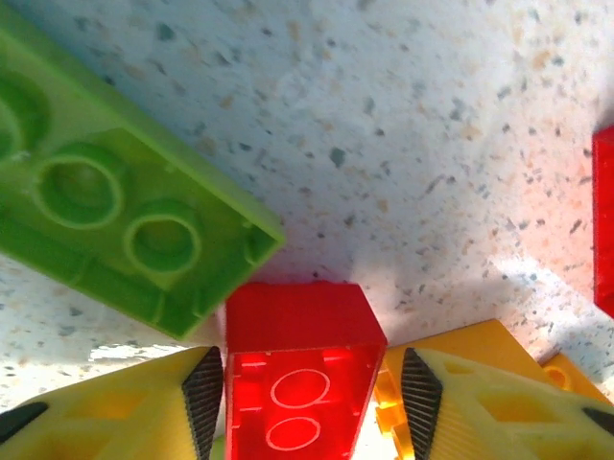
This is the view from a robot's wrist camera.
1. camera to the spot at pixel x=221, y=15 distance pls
Around 62mm.
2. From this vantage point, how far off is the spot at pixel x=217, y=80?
Around 67mm.
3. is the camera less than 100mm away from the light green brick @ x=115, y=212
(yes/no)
Yes.
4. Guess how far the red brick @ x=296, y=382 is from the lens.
Around 82mm.
